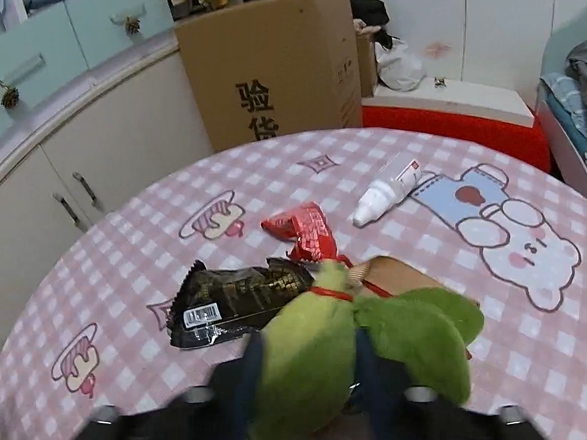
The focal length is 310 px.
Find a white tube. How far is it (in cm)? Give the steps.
Position in the image: (389, 192)
Edges: (373, 180), (399, 204)
Size in the image = √((399 - 373)² + (204 - 180)²) = 35 px
Real size ≈ 2.3 cm
Distance = focal length · real size / size in the image = 310 · 2.3 / 35 = 20.4 cm
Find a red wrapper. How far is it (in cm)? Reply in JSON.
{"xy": [308, 235], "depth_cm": 16.8}
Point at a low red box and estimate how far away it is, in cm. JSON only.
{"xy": [454, 124], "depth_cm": 96.7}
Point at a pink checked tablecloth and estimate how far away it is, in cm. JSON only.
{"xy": [535, 367], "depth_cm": 11.6}
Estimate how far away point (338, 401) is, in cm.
10.6
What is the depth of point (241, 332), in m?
0.15
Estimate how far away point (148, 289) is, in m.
0.19
